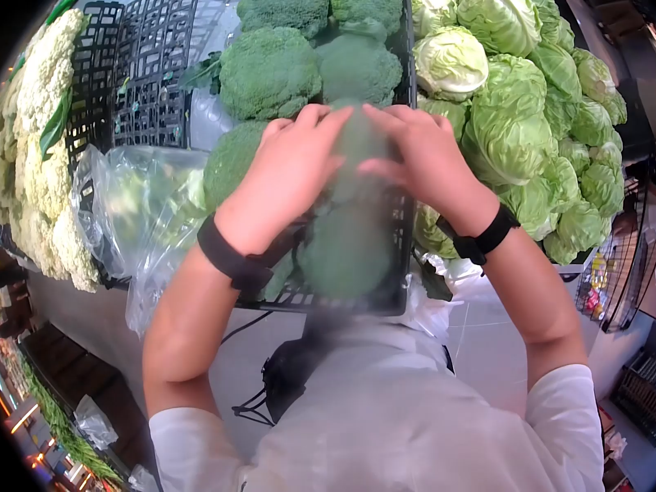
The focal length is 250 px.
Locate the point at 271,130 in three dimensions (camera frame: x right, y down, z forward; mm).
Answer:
(-60, -118, 236)

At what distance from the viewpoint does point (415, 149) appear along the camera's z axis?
21.6 centimetres

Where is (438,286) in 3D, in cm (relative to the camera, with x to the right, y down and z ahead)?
(17.8, 6.6, 37.7)

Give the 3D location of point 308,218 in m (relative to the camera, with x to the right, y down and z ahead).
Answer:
(-0.027, -0.037, 0.333)

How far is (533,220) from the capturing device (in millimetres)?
320

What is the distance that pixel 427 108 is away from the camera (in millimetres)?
331

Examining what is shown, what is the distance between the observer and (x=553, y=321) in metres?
0.178

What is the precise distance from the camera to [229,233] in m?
0.188

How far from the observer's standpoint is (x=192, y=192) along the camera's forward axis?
29.7 centimetres

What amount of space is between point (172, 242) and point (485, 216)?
379mm

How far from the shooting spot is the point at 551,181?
316 mm

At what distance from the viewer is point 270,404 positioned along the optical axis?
0.356 m

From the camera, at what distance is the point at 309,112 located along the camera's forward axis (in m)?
0.228
